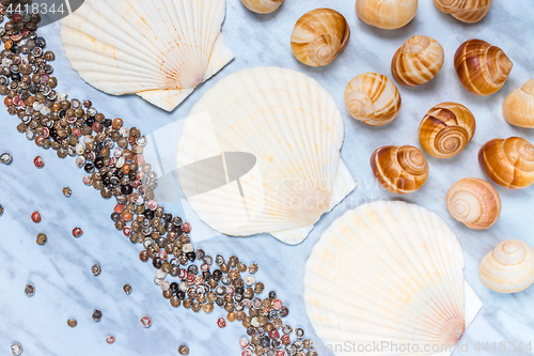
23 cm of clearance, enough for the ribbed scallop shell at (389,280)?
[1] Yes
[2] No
1
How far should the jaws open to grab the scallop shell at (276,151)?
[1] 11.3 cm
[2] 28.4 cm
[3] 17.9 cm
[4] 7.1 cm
1
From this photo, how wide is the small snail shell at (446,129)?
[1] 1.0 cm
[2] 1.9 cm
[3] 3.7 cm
3
